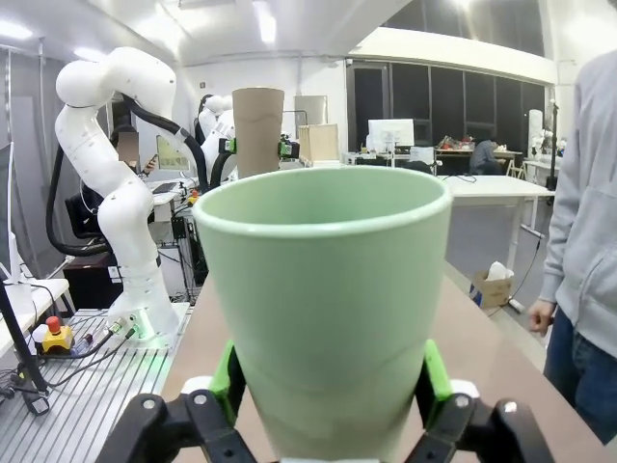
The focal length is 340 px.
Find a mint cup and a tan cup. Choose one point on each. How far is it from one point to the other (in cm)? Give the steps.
Mint cup: at (324, 258), depth ~ 6.6 cm
Tan cup: at (257, 106), depth ~ 52.2 cm
Gap in the image plane ~ 24.1 cm
Depth gap = 52.2 - 6.6 = 45.6 cm
Distance = sqrt(gap in the image plane**2 + depth gap**2) = sqrt(24.1**2 + 45.6**2) = 51.6 cm
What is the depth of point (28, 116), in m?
2.950
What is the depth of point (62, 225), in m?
3.875
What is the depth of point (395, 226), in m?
0.067
